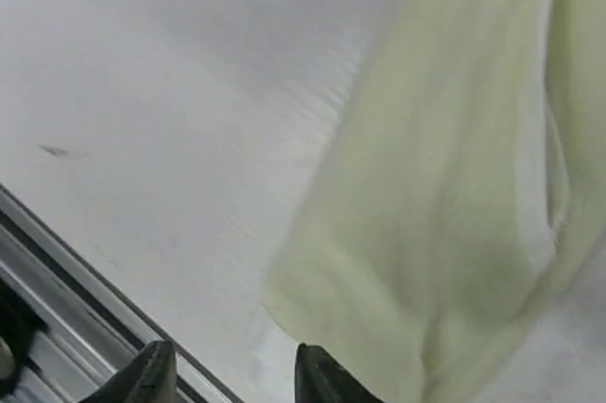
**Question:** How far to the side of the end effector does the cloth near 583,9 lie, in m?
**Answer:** 0.098 m right

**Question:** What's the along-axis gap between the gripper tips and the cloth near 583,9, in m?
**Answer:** 0.084 m

